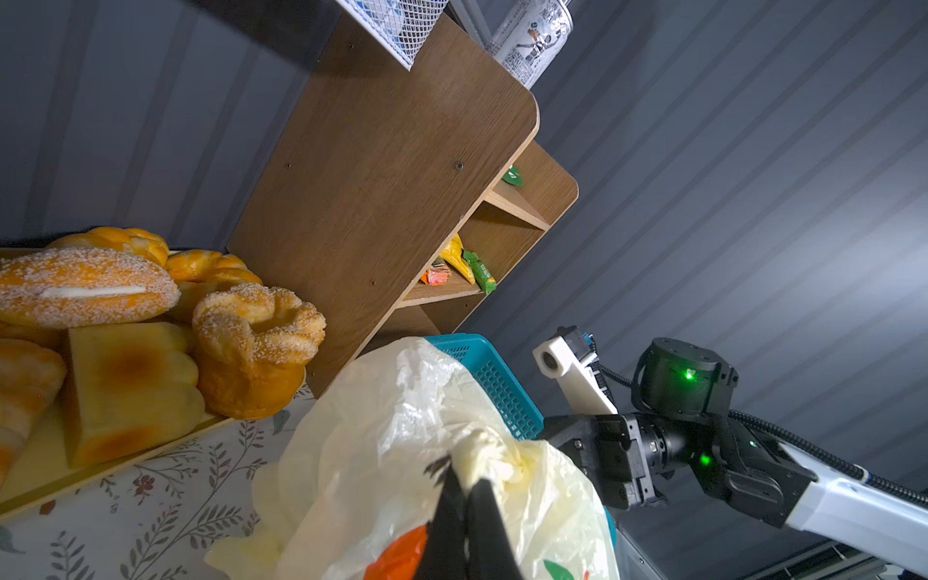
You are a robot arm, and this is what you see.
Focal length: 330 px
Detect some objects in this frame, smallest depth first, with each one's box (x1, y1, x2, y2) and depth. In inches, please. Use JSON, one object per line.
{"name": "white cylindrical container", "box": [486, 0, 573, 88], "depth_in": 11.6}
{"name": "wooden shelf", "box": [227, 14, 539, 396], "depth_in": 14.1}
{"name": "wooden shelf", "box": [396, 268, 482, 308], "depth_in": 20.2}
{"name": "yellow snack package", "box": [440, 234, 476, 284], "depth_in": 20.7}
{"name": "teal plastic basket", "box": [426, 333, 543, 440], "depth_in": 22.2}
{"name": "green snack package", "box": [462, 250, 497, 295], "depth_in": 23.0}

